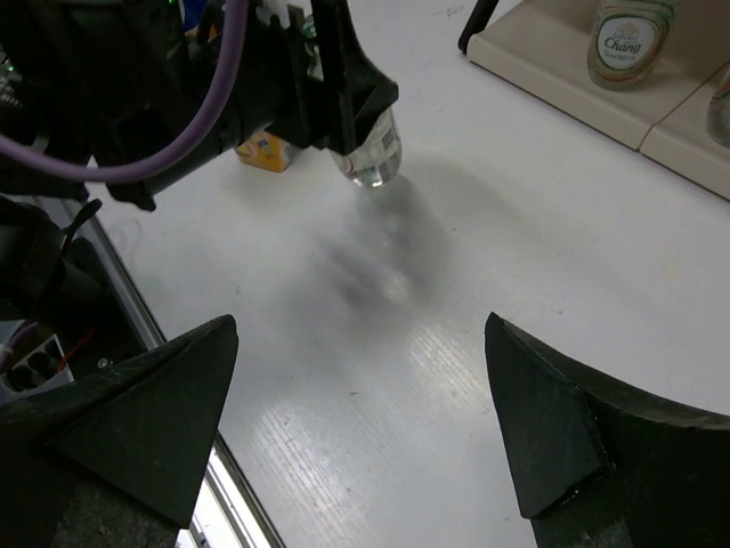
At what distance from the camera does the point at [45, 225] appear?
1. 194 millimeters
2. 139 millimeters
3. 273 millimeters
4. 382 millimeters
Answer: 4. 382 millimeters
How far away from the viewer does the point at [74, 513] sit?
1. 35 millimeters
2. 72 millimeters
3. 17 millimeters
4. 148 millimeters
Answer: 2. 72 millimeters
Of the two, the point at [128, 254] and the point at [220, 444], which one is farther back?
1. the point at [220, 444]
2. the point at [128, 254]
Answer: 2. the point at [128, 254]
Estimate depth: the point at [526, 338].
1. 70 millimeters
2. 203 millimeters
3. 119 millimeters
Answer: 3. 119 millimeters
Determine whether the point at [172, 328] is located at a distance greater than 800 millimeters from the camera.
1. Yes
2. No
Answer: 2. No
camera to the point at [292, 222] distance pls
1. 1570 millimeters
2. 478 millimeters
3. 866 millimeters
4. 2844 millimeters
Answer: 2. 478 millimeters
